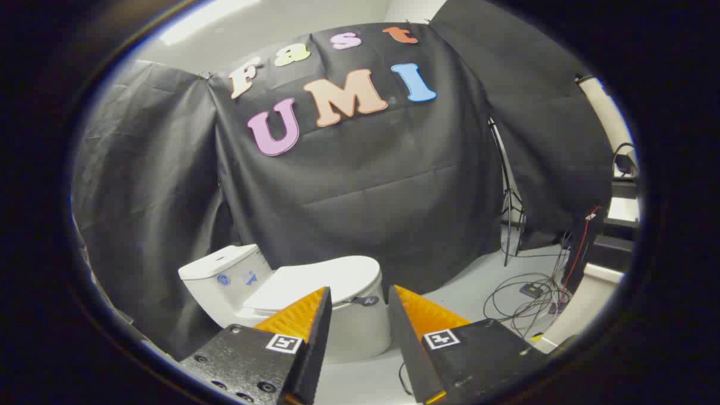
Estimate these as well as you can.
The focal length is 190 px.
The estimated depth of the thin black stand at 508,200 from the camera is 0.830 metres.
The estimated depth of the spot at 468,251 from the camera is 0.854 metres.
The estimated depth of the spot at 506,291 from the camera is 0.539 metres.
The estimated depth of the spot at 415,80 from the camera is 0.738 metres.
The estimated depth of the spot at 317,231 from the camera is 0.849 metres.
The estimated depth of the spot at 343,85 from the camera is 0.774 metres.
